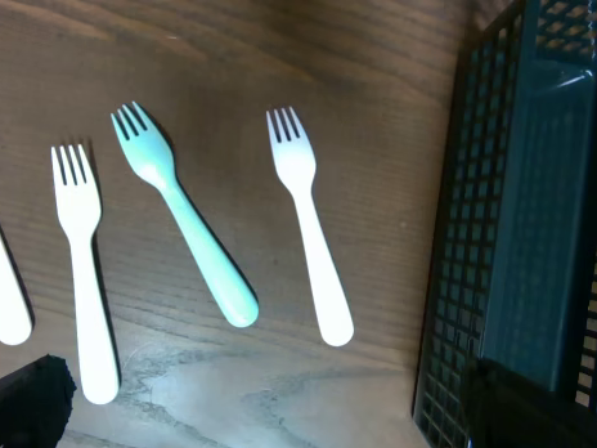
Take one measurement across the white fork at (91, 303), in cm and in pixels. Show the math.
True span ≈ 16.3 cm
Edges: (70, 146), (105, 402)
Span in pixels = sqrt((105 - 70)^2 + (402 - 146)^2) = 258 px
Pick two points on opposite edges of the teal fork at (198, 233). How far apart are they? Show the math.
True span ≈ 15.8 cm
Edges: (121, 110), (253, 320)
Span in pixels = sqrt((253 - 121)^2 + (320 - 110)^2) = 248 px
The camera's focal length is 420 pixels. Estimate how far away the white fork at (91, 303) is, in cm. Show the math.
Depth = focal length * true span / span in pixels = 420 * 16.3 / 258 = 26.5 cm
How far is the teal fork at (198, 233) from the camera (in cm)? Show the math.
Depth = focal length * true span / span in pixels = 420 * 15.8 / 248 = 26.8 cm
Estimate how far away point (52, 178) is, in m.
0.26
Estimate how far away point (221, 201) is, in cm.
27.0
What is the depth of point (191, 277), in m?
0.27
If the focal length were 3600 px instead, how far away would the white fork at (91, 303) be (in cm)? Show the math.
Depth = focal length * true span / span in pixels = 3600 * 16.3 / 258 = 227.4 cm
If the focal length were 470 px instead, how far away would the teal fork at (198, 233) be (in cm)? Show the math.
Depth = focal length * true span / span in pixels = 470 * 15.8 / 248 = 29.9 cm
